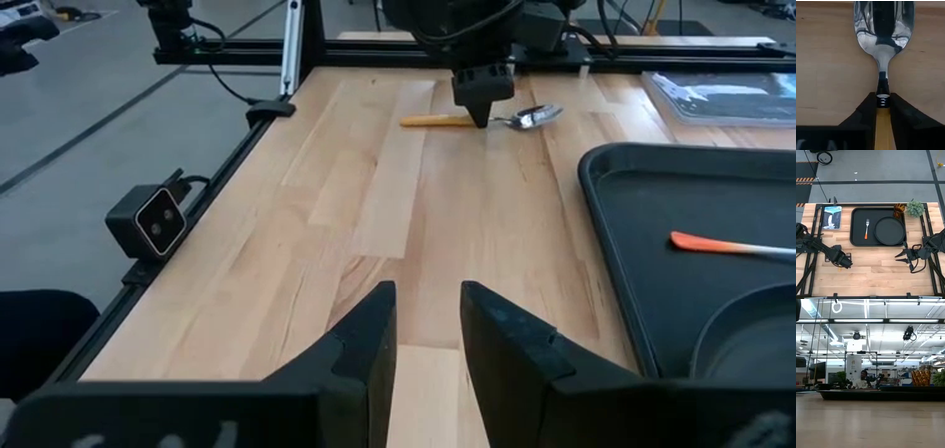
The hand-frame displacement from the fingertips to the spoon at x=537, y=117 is 15.7 cm right, 0.9 cm up and 39.8 cm forward.
